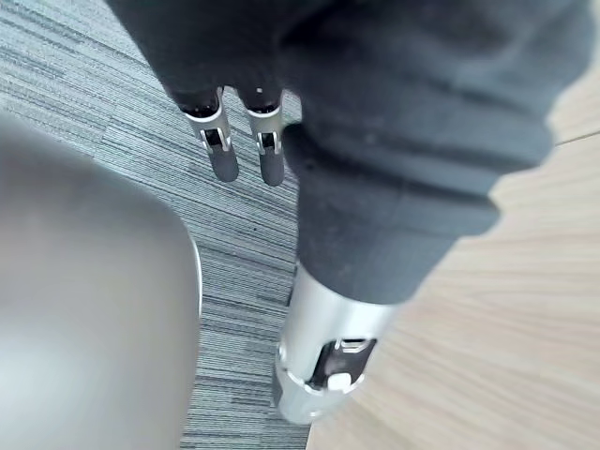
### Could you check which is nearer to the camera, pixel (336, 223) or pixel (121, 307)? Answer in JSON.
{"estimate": "pixel (336, 223)"}

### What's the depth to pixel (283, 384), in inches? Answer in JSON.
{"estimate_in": 3.7}

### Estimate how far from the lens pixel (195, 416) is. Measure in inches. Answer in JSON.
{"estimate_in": 22.3}

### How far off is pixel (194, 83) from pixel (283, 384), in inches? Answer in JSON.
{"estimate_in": 3.7}

